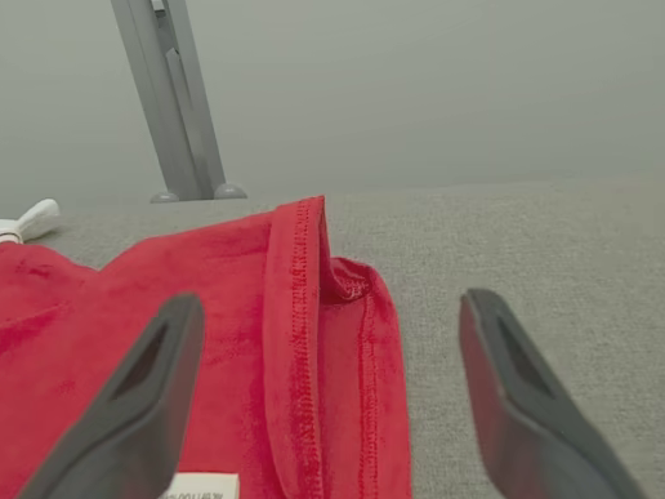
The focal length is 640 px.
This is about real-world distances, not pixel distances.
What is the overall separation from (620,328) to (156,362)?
0.23 meters

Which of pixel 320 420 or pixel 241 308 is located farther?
pixel 241 308

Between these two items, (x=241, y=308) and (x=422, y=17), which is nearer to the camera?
(x=241, y=308)

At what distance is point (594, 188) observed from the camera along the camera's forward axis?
0.39 m

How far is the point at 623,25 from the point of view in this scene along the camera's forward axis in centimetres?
59.1

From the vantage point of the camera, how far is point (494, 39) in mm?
615

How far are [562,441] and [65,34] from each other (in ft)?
2.31

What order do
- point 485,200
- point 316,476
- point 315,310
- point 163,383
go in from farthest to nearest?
1. point 485,200
2. point 315,310
3. point 316,476
4. point 163,383

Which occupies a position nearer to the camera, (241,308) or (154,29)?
(241,308)

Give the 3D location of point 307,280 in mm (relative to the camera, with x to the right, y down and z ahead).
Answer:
(-10, 12, 243)

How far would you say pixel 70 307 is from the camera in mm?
292

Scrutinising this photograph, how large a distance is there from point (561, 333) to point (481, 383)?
0.19m

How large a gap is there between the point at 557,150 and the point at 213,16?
37.8 centimetres

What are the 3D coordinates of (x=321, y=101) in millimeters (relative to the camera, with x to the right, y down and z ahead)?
(-12, -156, 674)

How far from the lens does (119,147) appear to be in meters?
0.72

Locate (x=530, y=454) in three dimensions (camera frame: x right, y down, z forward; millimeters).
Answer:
(24, 25, 78)

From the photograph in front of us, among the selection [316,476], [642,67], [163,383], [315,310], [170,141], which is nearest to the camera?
[163,383]

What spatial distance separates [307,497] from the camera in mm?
194

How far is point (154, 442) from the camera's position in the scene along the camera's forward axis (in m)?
0.08

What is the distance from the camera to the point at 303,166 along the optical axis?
720mm

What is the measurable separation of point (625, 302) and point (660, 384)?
2.06 inches

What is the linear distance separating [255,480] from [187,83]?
1.851 feet

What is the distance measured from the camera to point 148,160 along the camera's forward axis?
2.388 feet
